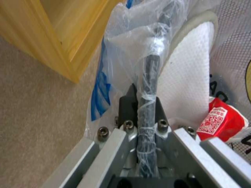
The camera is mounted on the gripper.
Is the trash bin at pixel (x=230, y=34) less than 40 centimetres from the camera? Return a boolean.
True
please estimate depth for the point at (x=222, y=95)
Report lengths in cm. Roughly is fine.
The depth is 21 centimetres.
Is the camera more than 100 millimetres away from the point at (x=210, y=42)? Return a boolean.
True
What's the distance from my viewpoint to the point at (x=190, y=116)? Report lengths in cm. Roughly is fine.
Its depth is about 18 centimetres.
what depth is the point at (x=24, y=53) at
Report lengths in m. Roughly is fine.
I'd say 0.51 metres.
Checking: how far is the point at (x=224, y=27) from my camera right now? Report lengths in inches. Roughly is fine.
Roughly 7 inches.
